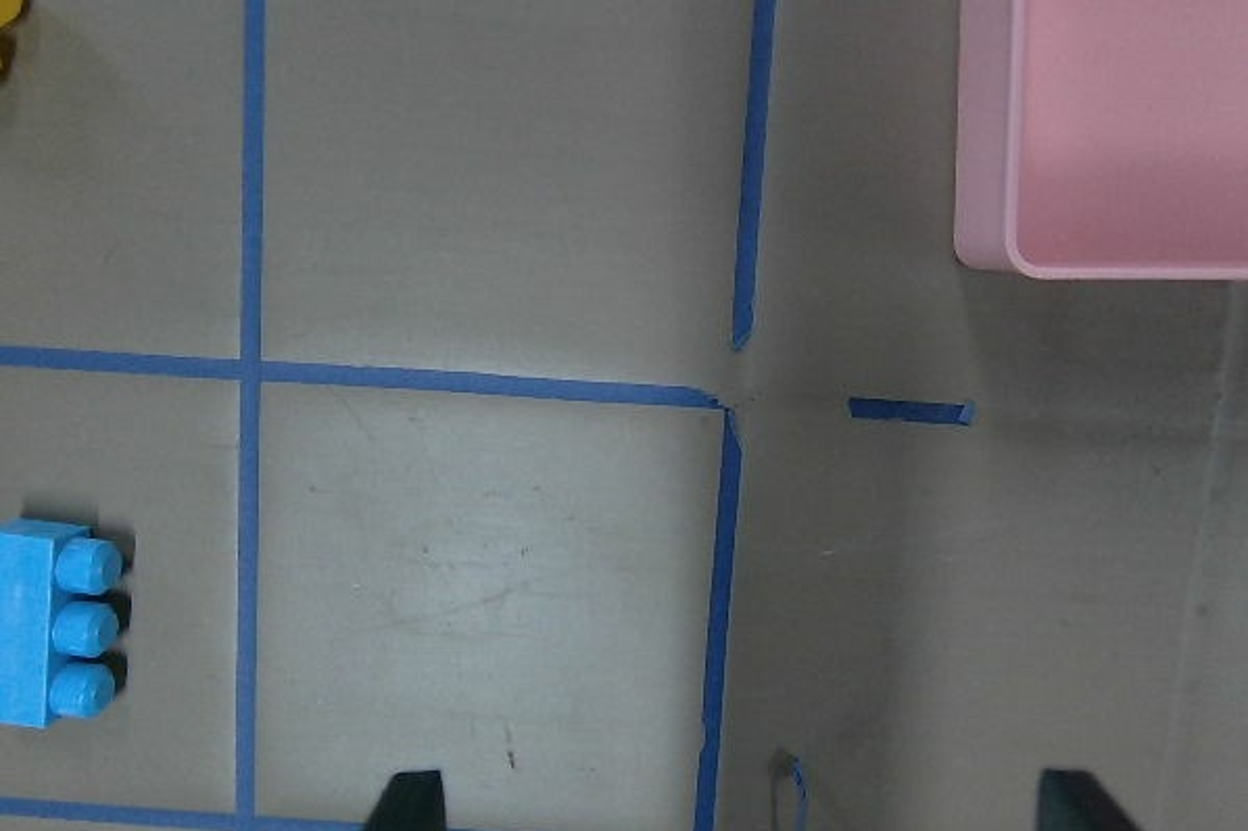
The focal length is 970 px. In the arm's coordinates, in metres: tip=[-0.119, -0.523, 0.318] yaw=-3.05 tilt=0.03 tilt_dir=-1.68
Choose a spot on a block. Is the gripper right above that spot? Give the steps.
Block: at (57, 568)
Going straight down, the gripper lands at: (699, 500)
Gap right in the image ≈ -0.309 m
Gap up in the image ≈ -0.022 m
Image right, in the arm's axes = (cos(yaw), sin(yaw)) = (cos(-3.05), sin(-3.05)) = (-0.996, -0.091)
Image up, in the arm's axes = (-sin(yaw), cos(yaw)) = (0.091, -0.996)
Move = gap right · image right + gap up · image up = -0.309 · (-0.996, -0.091) + (-0.022) · (0.091, -0.996) = (0.306, 0.050) m
New position = tip + move = (-0.119, -0.523) + (0.306, 0.050) = (0.187, -0.473) m
Length of the move = √(0.306² + 0.050²) = 0.310 m
Lined up (within 0.02 m)? 0.310 ≥ 0.02, so no
